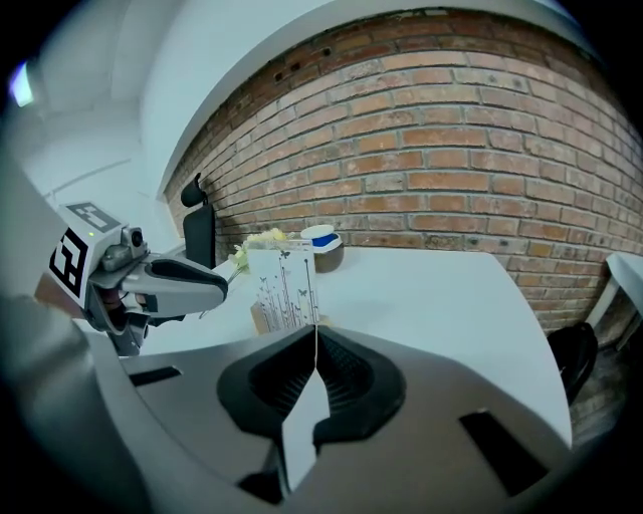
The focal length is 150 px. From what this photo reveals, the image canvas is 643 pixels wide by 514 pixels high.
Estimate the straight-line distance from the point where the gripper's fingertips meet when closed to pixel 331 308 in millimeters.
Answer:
135

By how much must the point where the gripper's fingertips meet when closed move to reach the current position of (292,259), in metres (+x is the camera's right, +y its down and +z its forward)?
(-0.019, -0.049, 0.031)

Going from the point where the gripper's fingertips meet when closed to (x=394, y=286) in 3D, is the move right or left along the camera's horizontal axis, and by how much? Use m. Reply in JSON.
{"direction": "right", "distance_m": 0.134}

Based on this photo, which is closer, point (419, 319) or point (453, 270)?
point (419, 319)

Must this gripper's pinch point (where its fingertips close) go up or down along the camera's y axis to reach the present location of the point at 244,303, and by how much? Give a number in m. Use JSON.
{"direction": "down", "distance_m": 0.047}

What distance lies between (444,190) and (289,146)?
507 millimetres

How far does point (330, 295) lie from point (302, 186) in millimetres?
419

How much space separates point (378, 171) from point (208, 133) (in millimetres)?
946

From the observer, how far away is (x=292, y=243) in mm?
137

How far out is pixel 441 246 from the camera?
0.39m

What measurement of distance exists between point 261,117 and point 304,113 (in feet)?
0.67

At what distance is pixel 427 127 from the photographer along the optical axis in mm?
269

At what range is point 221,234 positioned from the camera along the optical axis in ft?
3.19

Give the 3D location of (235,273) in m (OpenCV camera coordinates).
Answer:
(-0.238, 0.053, 0.389)

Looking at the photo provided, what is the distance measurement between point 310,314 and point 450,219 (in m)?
0.45

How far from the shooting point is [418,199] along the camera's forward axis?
0.37 m

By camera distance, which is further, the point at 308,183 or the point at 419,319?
the point at 308,183

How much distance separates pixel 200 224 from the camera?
2.458ft

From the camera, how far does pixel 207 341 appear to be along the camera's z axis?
202 millimetres

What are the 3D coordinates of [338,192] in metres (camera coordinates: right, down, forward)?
(0.054, -0.202, 0.468)

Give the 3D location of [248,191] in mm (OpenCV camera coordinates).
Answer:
(-347, -303, 656)

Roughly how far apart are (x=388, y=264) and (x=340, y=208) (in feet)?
0.88

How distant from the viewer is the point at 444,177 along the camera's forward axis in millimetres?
307

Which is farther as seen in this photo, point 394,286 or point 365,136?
point 365,136

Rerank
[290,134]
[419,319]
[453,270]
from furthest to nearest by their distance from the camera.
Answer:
[290,134], [453,270], [419,319]

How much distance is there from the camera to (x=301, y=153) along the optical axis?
0.46 m

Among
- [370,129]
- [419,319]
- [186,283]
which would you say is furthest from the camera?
[370,129]
